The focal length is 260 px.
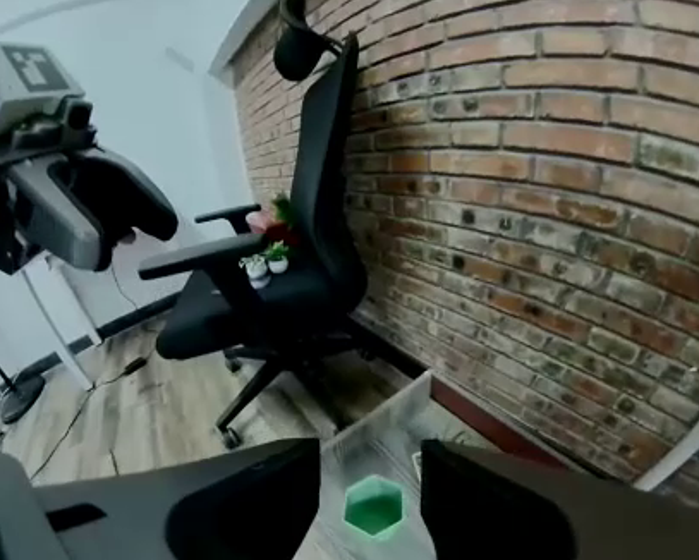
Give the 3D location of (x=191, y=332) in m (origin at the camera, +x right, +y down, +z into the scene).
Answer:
(-0.362, 0.110, 0.543)

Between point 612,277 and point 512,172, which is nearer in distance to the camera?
point 612,277

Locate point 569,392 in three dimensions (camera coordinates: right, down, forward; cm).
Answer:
(50.9, 24.8, 44.5)

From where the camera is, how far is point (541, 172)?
398mm

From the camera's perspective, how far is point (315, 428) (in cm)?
78.1

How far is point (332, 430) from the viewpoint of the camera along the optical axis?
76.0cm

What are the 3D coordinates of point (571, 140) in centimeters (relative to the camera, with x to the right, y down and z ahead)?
(36.8, -25.5, 33.7)

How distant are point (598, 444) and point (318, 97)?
115.1cm

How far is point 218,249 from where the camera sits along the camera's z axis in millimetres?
425

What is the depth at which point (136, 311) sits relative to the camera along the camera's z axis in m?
1.55

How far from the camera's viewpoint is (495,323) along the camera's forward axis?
0.58m

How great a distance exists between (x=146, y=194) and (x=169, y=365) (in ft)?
4.37

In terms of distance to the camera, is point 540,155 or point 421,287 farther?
point 421,287

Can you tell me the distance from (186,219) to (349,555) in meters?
1.86

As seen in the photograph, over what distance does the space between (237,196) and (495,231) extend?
64.47 inches

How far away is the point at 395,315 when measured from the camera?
0.89m

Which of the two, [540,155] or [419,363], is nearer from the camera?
[540,155]

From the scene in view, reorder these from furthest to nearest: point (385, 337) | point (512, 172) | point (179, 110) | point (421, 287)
point (179, 110) → point (385, 337) → point (421, 287) → point (512, 172)

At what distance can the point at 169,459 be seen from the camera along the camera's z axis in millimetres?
686

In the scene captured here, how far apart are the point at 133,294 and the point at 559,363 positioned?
2.22m

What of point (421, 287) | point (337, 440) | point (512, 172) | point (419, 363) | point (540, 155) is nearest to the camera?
point (337, 440)

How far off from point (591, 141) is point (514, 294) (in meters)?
0.34

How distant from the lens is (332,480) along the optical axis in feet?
1.07
